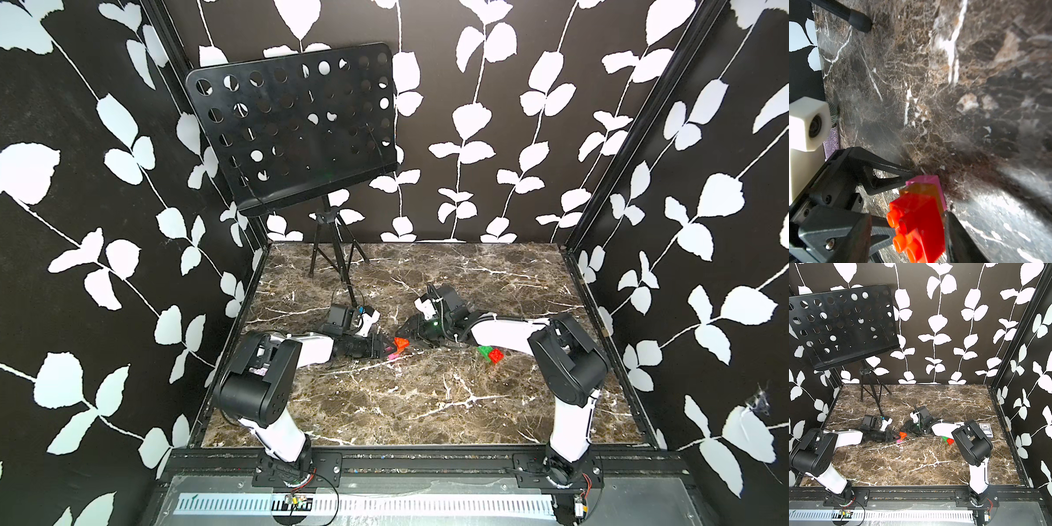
Q1. Estimate how far from the lens the red brick at (917, 218) is. (in meters) No need to be exact. Leave out the unit.
A1. 0.10

